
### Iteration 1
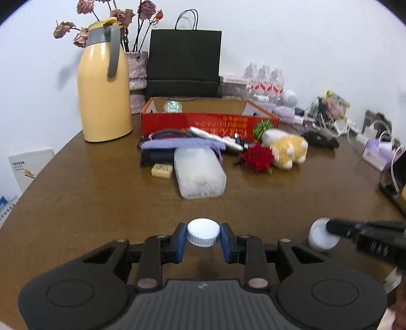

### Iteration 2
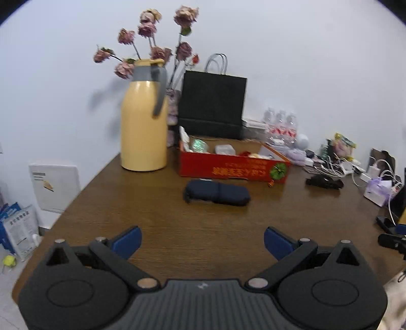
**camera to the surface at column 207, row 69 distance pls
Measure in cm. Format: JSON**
{"answer_cm": 71.3}

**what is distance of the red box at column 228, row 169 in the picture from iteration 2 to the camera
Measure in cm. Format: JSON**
{"answer_cm": 50.2}

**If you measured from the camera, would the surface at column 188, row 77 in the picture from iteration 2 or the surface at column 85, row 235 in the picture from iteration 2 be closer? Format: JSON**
{"answer": "surface at column 85, row 235 in the picture from iteration 2"}

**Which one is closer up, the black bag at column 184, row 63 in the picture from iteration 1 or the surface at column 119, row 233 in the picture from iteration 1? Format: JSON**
{"answer": "surface at column 119, row 233 in the picture from iteration 1"}

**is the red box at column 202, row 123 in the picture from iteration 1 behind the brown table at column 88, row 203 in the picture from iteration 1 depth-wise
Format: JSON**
{"answer": true}

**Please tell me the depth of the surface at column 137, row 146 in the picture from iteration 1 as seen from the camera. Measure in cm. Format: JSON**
{"answer_cm": 38.7}

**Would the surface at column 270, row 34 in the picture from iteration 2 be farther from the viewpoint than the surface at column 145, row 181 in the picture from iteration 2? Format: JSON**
{"answer": true}

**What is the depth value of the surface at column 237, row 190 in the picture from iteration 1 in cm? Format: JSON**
{"answer_cm": 28.3}

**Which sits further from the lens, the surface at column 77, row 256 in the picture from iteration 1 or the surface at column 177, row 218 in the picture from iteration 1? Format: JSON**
{"answer": "surface at column 177, row 218 in the picture from iteration 1"}

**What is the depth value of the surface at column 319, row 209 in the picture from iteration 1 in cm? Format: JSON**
{"answer_cm": 25.4}

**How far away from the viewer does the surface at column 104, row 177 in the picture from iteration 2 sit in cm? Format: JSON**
{"answer_cm": 44.7}

